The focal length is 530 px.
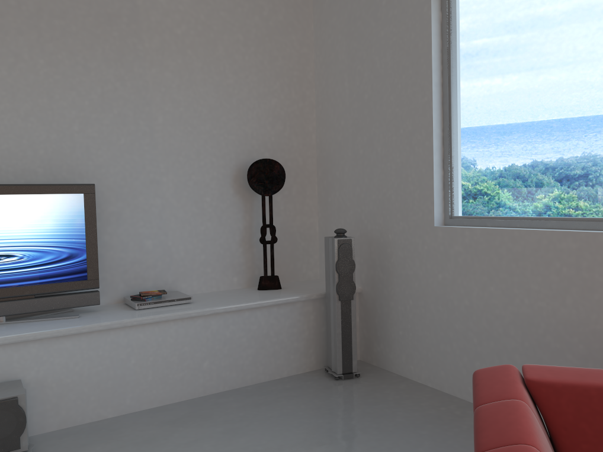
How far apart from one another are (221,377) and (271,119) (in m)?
2.28

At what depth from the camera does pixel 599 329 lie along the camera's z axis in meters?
2.84

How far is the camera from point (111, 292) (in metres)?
4.06

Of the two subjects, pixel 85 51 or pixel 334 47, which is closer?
pixel 85 51

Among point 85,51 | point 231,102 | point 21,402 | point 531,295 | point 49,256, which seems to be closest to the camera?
point 21,402

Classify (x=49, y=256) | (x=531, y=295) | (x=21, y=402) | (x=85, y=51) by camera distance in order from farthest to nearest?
(x=85, y=51), (x=49, y=256), (x=531, y=295), (x=21, y=402)

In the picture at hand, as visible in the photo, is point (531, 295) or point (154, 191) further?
point (154, 191)

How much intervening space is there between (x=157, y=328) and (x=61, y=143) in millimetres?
1532

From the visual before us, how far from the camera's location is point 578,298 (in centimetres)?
293

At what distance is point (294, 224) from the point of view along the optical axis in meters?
4.93

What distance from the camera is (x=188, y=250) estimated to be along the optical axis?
14.4 ft

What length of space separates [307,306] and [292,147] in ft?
4.98

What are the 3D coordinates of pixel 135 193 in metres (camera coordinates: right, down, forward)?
(-1.31, -0.26, 4.14)

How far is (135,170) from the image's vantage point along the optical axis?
4.13 metres

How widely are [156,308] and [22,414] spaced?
45.1 inches

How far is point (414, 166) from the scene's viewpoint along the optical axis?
13.0ft

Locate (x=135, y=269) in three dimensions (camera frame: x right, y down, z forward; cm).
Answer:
(-131, 34, 415)

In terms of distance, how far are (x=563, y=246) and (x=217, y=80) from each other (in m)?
2.99

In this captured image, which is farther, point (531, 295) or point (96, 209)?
point (96, 209)

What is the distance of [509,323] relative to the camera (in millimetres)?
3315

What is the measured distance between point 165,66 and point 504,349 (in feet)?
10.8

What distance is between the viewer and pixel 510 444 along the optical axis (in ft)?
4.99

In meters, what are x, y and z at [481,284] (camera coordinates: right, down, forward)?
(1.19, 0.38, 3.48)
